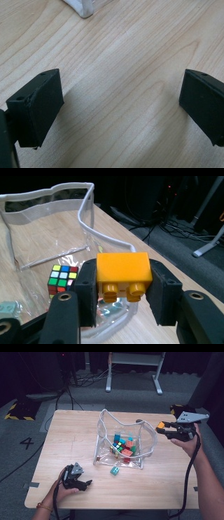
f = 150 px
1. I need to know: is the point at <68, 268> over 0.6 meters from the camera?
No
2. What is the distance between the camera and the puzzle cube @ <62, 279> in meters?
0.311 meters
3. Less than 0.2 meters between the lens and the orange block @ <123, 268>?
Yes
4. Give the depth of the point at <38, 294> relative to the camera. (in meters)
0.339 meters
5. i need the depth for the point at <103, 203>
(in meters)
1.714 meters
